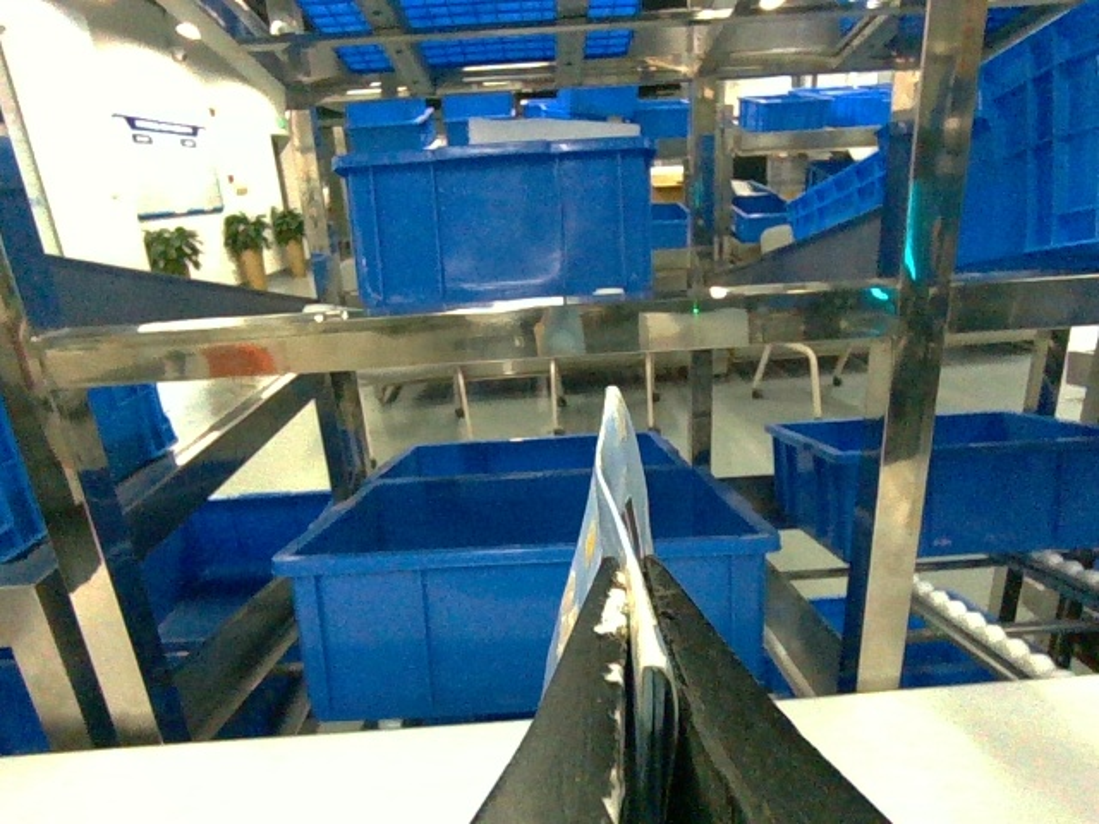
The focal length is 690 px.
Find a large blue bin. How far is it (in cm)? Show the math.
Position in the image: (536, 218)
Opposite edges: (353, 235), (647, 212)
Size in pixels = sqrt((647 - 353)^2 + (235 - 212)^2) = 295 px
True size ≈ 32.6 cm
Depth = focal length * true size / size in pixels = 690 * 32.6 / 295 = 76.3 cm
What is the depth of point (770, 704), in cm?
7.1
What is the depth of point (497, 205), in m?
0.756
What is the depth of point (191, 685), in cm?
73.4
